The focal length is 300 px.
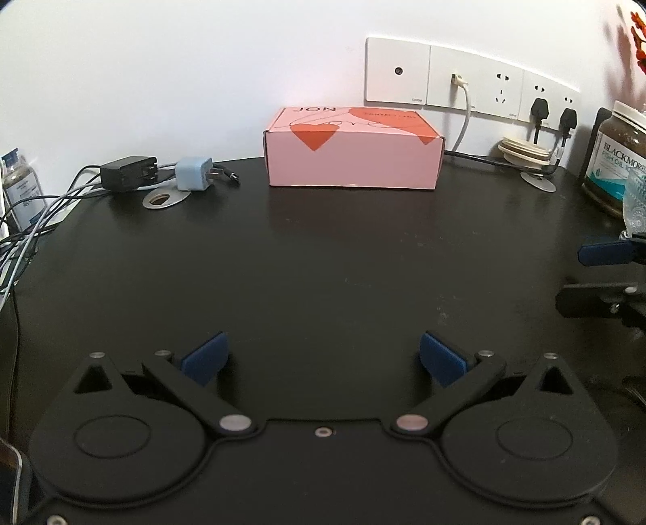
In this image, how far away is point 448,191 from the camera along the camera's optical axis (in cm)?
30.0

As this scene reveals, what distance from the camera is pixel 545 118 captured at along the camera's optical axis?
34.9 centimetres

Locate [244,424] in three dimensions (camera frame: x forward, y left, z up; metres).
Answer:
(0.059, 0.018, -0.036)

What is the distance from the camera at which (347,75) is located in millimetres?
331

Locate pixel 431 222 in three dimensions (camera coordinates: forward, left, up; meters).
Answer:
(0.251, -0.095, 0.036)

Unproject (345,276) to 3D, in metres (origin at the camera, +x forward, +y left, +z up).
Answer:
(0.199, -0.015, -0.009)

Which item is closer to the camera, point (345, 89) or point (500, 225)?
point (500, 225)

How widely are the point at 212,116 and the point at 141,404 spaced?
1.243 feet

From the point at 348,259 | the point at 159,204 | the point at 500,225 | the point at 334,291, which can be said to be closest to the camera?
the point at 334,291

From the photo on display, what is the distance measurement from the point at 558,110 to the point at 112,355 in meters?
0.662

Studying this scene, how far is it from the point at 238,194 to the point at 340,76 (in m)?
0.204

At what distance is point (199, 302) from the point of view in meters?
0.180

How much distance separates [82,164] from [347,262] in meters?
0.439

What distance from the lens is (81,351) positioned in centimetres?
14.2

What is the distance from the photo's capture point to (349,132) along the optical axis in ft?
0.855

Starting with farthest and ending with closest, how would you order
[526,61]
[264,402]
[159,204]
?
[526,61]
[159,204]
[264,402]

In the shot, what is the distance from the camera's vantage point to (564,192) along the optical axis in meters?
0.324

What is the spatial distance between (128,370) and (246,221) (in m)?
0.186

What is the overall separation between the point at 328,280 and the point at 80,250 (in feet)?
0.790

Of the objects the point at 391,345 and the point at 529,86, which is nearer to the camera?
the point at 391,345

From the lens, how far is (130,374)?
0.078 metres

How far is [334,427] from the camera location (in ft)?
0.192

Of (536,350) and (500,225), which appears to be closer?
(536,350)
